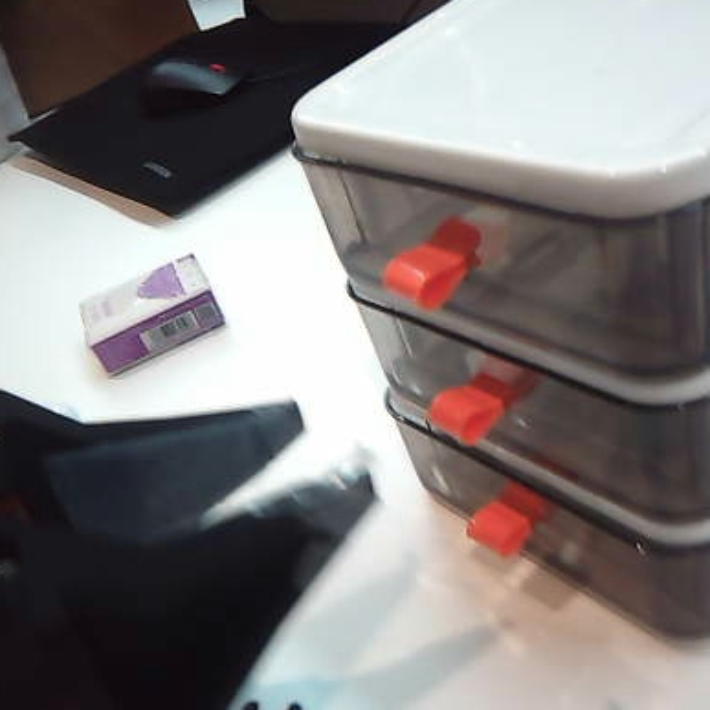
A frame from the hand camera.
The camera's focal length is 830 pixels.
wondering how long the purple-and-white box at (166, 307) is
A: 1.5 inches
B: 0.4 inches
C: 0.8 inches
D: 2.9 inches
D
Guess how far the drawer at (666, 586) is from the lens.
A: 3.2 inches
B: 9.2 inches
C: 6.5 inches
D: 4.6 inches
B
